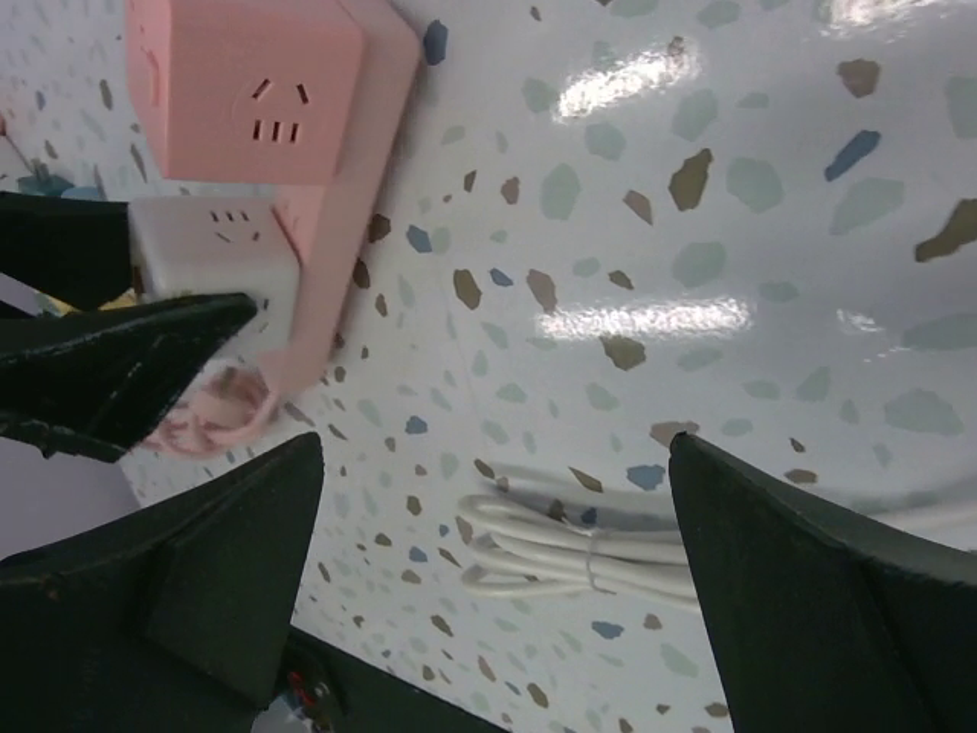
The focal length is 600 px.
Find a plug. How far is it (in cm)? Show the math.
Pixel: (199, 245)
Opposite edges: (135, 277), (298, 277)
Span in pixels = 298 − 135 = 163 px
Physical span ≈ 6.5 cm
Depth = focal length × physical span / span in pixels = 600 × 6.5 / 163 = 23.9 cm
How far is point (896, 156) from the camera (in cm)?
16.0
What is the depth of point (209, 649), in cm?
9.2
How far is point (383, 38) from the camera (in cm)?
20.8
